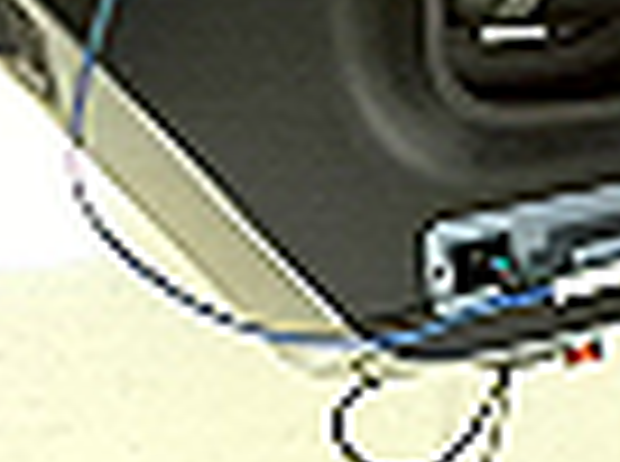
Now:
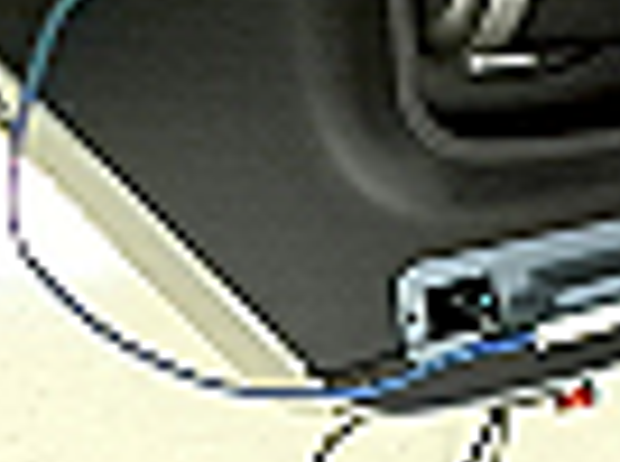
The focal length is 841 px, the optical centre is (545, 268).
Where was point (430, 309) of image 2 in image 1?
[456, 263]
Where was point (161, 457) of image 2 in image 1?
[174, 423]
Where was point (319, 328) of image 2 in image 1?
[353, 281]
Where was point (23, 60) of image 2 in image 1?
[86, 23]
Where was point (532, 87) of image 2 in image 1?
[542, 58]
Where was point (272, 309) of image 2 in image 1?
[309, 263]
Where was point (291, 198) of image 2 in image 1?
[328, 158]
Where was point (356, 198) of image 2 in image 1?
[387, 159]
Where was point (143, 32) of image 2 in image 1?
[193, 0]
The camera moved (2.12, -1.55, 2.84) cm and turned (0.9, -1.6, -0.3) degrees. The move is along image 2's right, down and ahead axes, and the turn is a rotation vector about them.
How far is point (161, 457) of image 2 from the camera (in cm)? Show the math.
In image 1: (174, 423)
Lens distortion: small
Corrected for the turn = (174, 423) rotated by (-0.9, 1.6, 0.3) degrees = (200, 433)
Disparity in x = 200 - 161 = 39 px
Pixels from centre = 200 - 545 = -345 px
Depth = (focal length · move right - pixels from centre · move ahead) / disparity = (841 · 2.12 - (-345) · 2.84) / 39 = (1782.92 - (-979.8)) / 39 = 2762.72 / 39 = 70.8 cm
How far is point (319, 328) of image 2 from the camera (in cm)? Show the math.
In image 1: (353, 281)
Lens distortion: small
Corrected for the turn = (353, 281) rotated by (-0.9, 1.6, 0.3) degrees = (377, 293)
Disparity in x = 377 - 319 = 58 px
Pixels from centre = 377 - 545 = -168 px
Depth = (focal length · move right - pixels from centre · move ahead) / disparity = (841 · 2.12 - (-168) · 2.84) / 58 = (1782.92 - (-477.12)) / 58 = 2260.04 / 58 = 39.0 cm
